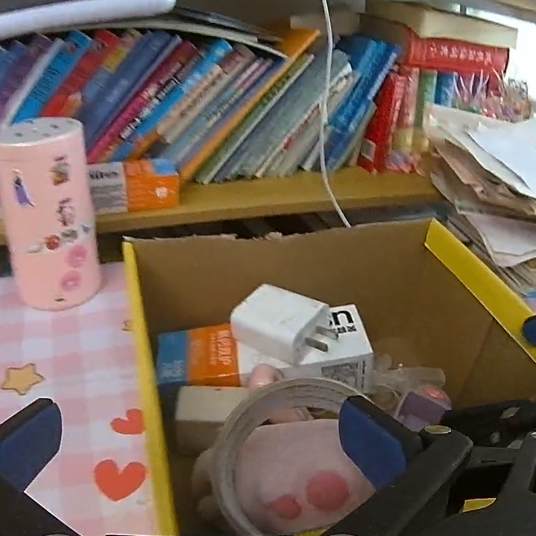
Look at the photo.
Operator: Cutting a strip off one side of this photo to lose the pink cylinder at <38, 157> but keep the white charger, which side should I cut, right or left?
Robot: Left
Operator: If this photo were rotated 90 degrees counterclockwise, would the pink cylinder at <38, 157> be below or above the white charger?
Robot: Below
